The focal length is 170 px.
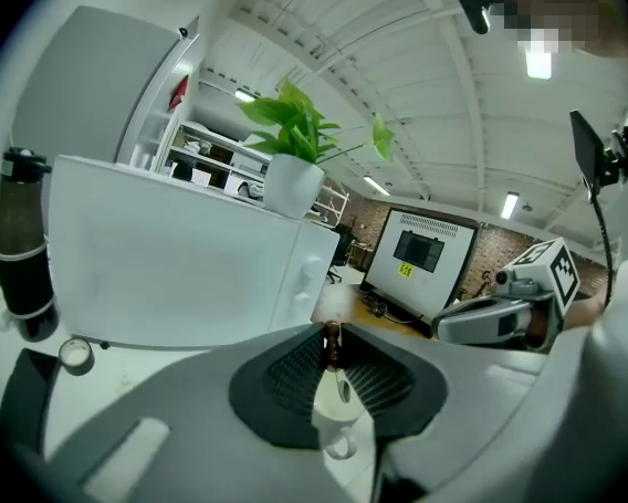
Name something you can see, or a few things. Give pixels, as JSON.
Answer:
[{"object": "cup", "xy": [337, 414]}]

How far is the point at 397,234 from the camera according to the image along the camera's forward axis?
73.1 cm

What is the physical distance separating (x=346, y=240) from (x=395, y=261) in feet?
8.820

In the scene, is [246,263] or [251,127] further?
[251,127]

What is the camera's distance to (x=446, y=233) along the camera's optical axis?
557mm

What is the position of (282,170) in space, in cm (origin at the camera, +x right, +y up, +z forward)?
(-4.6, 11.4, 22.1)

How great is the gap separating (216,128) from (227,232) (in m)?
4.531

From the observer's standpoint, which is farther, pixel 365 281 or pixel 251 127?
pixel 251 127

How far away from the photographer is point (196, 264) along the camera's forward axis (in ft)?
0.643

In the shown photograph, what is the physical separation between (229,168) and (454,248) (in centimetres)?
300.3

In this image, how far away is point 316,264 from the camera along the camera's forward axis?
303mm

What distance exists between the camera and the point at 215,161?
2.443 meters

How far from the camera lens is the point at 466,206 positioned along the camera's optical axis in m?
3.298

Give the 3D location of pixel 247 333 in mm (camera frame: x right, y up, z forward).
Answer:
(-121, -147, 276)

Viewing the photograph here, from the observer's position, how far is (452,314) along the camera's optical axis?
13.7 centimetres

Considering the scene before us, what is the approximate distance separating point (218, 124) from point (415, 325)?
4672mm

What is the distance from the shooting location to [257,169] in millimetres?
3774

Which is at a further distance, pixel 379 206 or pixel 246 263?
pixel 379 206
